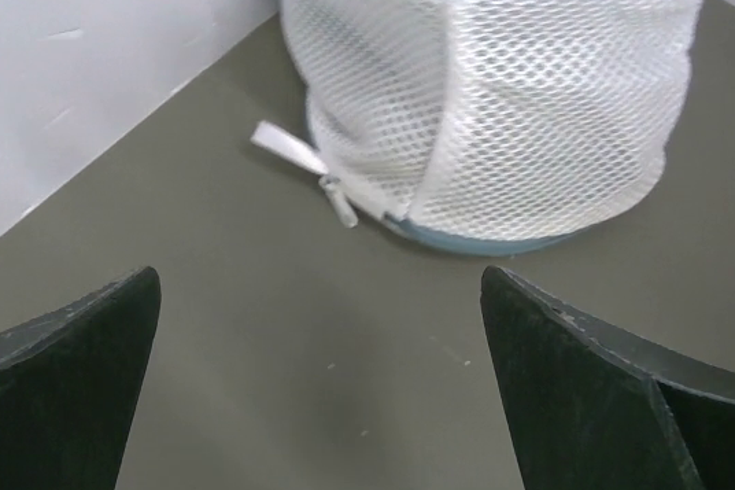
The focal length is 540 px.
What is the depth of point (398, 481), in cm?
20.3
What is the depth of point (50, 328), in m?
0.10
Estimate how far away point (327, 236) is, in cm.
24.1
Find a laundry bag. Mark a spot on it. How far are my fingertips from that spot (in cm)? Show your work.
Where the fingertips would meet: at (319, 279), depth ≈ 14.9 cm
Laundry bag: at (490, 26), depth ≈ 16.8 cm
Ahead = object depth - fingertip depth = 16.8 - 14.9 = 1.9 cm
Right of the fingertips ≈ 5.3 cm
Down from the fingertips ≈ -7.6 cm
Distance = sqrt(ahead^2 + right^2 + down^2) = sqrt(1.9^2 + 5.3^2 + (-7.6)^2) = 9.5 cm
